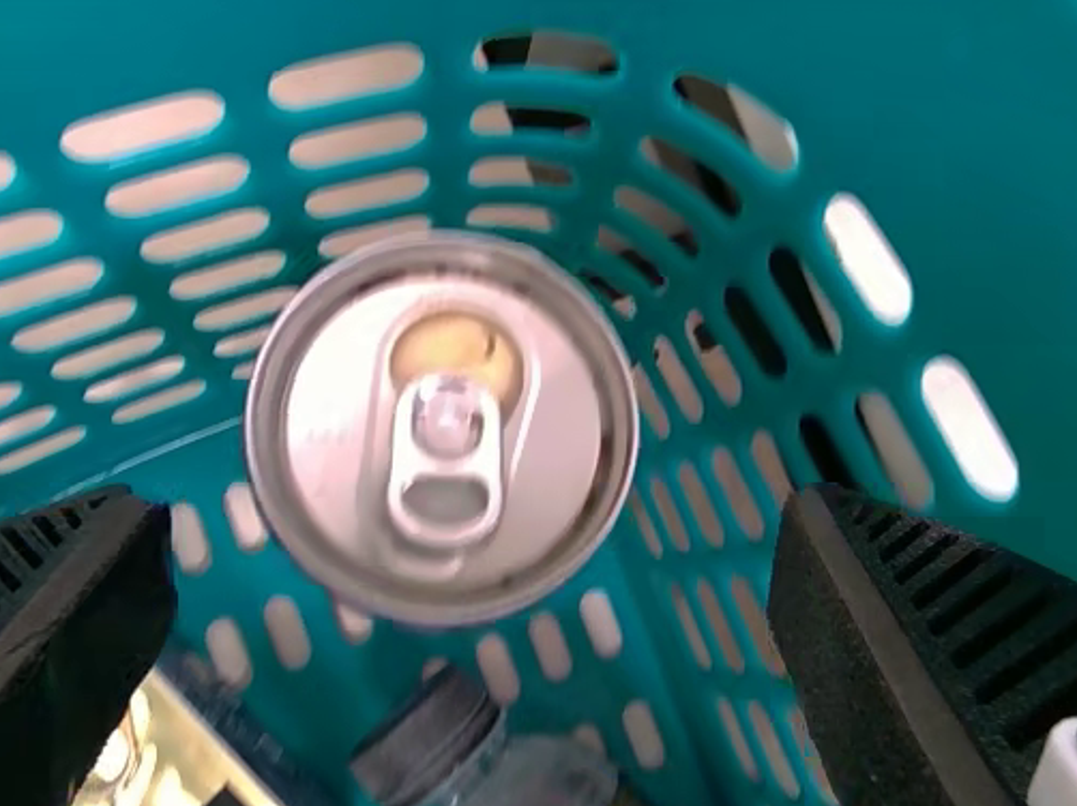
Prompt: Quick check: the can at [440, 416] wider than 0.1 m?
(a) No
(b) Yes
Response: a

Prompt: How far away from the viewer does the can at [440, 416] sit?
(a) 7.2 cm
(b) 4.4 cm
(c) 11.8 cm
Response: c

